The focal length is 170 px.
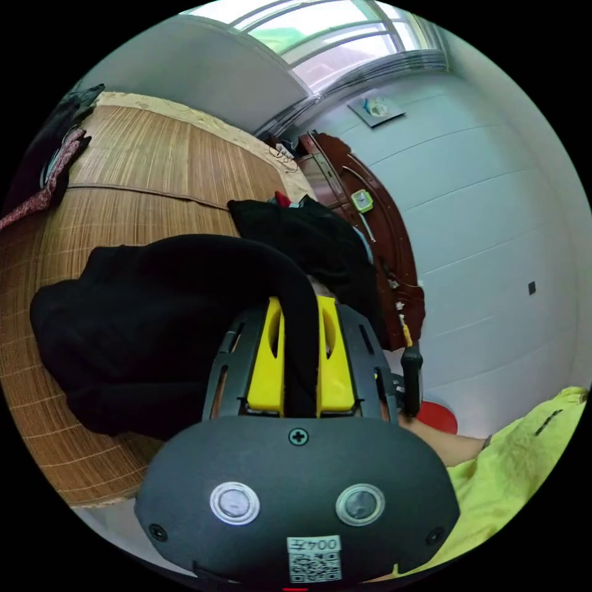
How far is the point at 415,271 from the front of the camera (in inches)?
48.20

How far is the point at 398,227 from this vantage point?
3.985 ft

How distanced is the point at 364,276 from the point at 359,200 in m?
0.99

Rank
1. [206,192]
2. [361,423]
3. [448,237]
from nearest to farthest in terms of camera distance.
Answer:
[361,423], [206,192], [448,237]

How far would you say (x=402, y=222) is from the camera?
1188 millimetres

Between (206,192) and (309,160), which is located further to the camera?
(309,160)

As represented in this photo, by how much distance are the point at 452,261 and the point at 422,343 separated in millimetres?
769

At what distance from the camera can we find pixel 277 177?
102.8 cm

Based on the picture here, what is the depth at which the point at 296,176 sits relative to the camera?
125.2 cm

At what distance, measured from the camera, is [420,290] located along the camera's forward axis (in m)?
1.22

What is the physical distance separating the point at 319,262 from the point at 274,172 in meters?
0.86

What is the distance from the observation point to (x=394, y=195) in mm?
1229

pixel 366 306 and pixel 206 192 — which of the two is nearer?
pixel 206 192

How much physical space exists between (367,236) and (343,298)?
3.062 ft

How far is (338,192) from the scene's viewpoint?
1.30 m

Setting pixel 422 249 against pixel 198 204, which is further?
pixel 422 249

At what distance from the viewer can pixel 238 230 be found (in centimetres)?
58.8

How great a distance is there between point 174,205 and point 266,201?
1.695ft

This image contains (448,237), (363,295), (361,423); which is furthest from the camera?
(448,237)

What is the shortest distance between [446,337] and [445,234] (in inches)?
34.98

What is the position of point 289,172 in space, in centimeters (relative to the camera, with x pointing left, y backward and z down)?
(7.3, -120.1, -105.6)

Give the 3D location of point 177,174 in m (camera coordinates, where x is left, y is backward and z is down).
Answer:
(0.408, -0.405, -0.427)

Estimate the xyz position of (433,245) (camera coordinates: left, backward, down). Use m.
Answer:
(-1.123, -1.147, -0.466)
